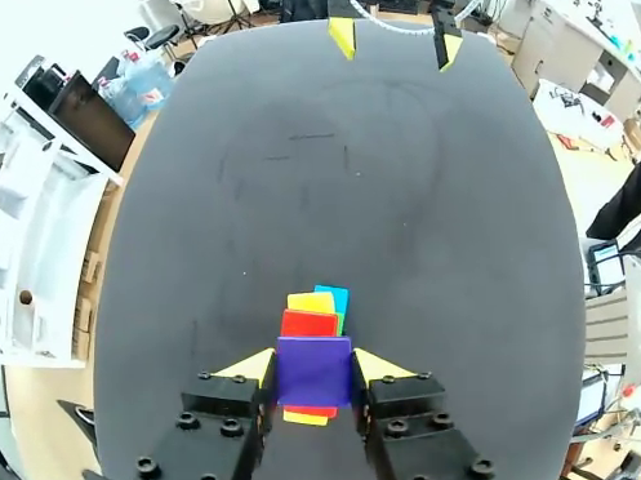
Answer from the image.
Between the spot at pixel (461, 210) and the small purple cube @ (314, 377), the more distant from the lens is the spot at pixel (461, 210).
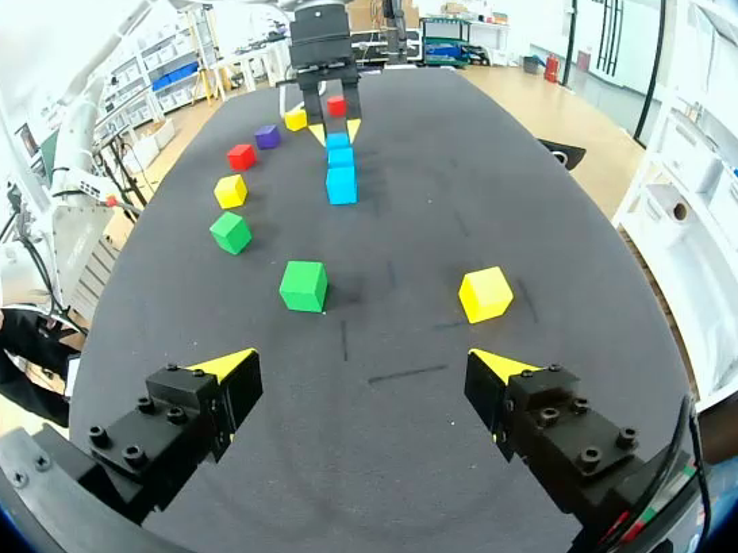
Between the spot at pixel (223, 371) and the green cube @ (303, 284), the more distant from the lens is the green cube @ (303, 284).
